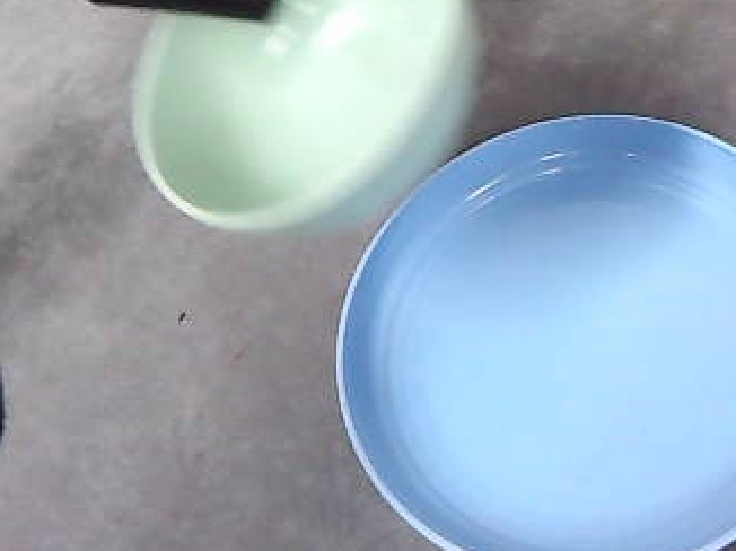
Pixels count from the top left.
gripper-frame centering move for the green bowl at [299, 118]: left by 3 cm and down by 7 cm
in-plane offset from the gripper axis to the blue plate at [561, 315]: right by 8 cm and down by 15 cm
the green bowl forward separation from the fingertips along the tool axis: 30 cm
